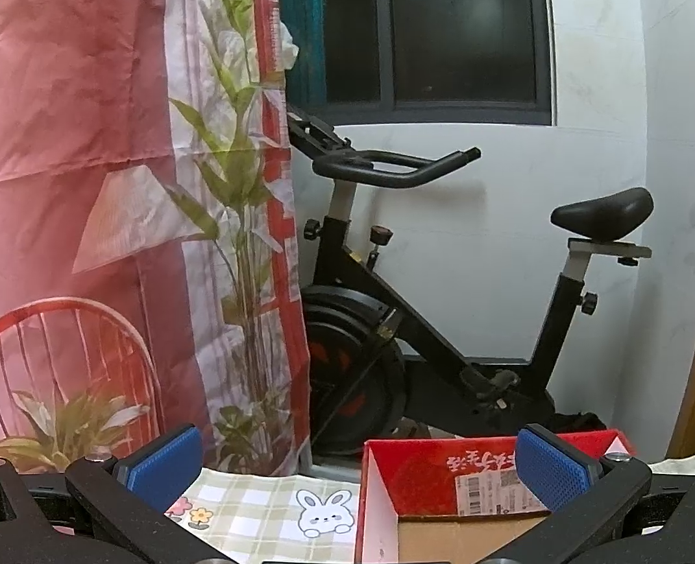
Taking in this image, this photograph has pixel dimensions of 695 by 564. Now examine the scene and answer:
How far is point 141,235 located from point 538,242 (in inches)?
42.07

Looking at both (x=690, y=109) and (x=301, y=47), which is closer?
(x=690, y=109)

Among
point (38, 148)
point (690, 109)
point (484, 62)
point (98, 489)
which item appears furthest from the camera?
point (484, 62)

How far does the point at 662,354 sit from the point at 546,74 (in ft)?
2.785

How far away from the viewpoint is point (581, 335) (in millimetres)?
1343

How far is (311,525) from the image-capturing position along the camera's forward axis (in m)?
0.553

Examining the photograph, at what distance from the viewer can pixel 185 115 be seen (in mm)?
714

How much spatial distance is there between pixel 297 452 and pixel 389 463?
27.10 inches

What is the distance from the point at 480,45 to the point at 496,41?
50mm

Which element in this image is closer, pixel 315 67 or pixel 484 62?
pixel 484 62

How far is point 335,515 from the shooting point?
57.0 cm

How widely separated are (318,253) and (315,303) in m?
0.129

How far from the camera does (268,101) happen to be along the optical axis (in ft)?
3.109

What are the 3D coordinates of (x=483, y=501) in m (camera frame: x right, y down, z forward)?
(0.162, 0.261, 0.522)

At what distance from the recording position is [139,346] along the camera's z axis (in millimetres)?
655

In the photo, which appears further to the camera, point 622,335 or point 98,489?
point 622,335

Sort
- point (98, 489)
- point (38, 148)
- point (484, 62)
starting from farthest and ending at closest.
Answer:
point (484, 62)
point (38, 148)
point (98, 489)

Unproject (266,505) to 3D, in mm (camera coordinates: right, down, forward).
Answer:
(-109, 294, 588)

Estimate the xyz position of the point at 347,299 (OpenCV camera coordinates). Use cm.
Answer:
(0.0, 4.3, 121.3)

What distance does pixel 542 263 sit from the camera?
132.3cm

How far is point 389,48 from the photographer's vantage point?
1.416 metres

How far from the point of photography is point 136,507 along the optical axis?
0.073 meters

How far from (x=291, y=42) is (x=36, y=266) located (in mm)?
1245
